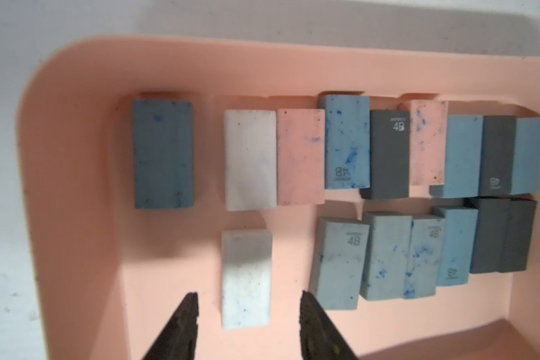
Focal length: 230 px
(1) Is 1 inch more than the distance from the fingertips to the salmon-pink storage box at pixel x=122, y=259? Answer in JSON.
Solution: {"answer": false}
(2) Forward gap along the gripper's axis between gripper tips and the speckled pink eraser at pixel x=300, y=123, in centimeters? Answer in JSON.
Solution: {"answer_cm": 4.8}
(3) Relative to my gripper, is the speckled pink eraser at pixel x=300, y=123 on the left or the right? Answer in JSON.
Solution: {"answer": "right"}
